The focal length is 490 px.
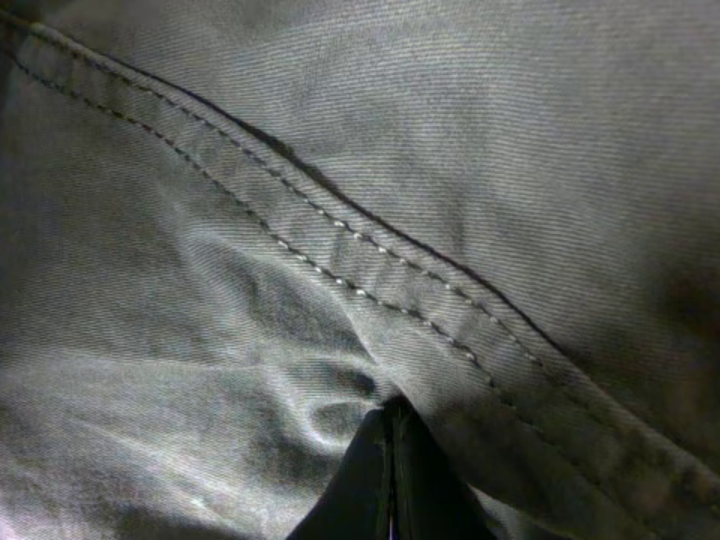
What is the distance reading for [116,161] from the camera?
11.9 centimetres

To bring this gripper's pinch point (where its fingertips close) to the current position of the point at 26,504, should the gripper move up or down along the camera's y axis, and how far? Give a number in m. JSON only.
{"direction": "down", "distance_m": 0.030}

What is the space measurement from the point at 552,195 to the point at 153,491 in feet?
0.389

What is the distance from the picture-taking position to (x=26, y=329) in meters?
0.123

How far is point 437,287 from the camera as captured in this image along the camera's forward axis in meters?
0.093

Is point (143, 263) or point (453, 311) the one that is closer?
point (453, 311)

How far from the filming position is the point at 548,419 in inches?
3.35

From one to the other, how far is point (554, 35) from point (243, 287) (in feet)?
0.258

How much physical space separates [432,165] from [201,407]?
7.7 cm

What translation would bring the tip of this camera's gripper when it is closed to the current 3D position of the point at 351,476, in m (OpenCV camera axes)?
(-0.008, -0.005, -0.025)

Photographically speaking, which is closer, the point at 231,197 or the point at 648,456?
the point at 648,456

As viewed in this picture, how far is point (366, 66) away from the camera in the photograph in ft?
0.306

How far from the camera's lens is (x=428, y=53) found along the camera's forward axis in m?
0.088

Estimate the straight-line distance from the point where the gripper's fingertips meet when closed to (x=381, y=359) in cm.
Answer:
1.7

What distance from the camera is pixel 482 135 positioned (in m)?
0.088

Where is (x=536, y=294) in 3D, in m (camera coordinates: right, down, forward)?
(0.033, 0.005, 0.088)

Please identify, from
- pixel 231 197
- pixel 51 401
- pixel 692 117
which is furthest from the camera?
pixel 51 401

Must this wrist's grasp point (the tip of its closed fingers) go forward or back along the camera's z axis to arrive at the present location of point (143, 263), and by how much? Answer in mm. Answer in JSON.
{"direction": "forward", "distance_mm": 23}

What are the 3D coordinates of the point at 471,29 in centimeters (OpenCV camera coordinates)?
(2.0, -4.2, 8.3)

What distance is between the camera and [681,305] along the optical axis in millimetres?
78

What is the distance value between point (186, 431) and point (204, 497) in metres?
0.017

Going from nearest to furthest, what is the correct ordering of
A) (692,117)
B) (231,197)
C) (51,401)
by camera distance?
(692,117) < (231,197) < (51,401)

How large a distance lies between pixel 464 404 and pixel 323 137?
0.195 feet

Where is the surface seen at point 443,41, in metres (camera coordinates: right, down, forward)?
(0.015, -0.041, 0.086)

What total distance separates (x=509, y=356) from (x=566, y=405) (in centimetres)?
1.3

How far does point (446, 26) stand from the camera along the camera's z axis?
0.084 metres
